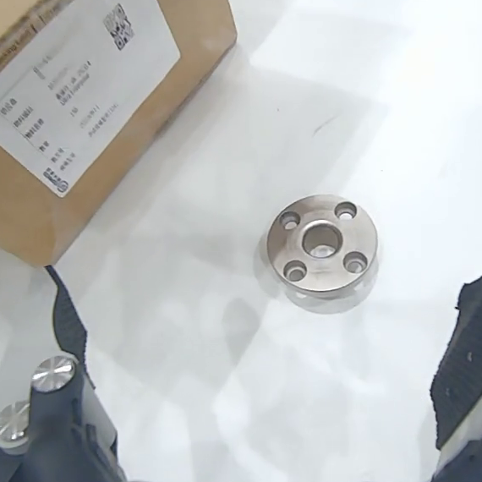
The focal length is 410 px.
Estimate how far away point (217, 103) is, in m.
0.30
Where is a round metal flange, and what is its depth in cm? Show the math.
Pixel: (321, 241)
Endpoints: (270, 262), (375, 227)
Apparent size = √((375 - 270)² + (262 - 227)²) = 111 px
Actual size ≈ 5.7 cm
Distance from the camera = focal length × actual size / apparent size = 410 × 5.7 / 111 = 21.1 cm
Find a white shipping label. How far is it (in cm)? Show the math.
Pixel: (54, 107)
Endpoints: (44, 28), (134, 111)
Apparent size = √((134 - 44)² + (111 - 28)²) = 122 px
Actual size ≈ 7.1 cm
Distance from the camera = focal length × actual size / apparent size = 410 × 7.1 / 122 = 23.9 cm
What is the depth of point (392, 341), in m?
0.20
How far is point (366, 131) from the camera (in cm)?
26.1
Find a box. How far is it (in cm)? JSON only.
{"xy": [5, 70], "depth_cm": 19.0}
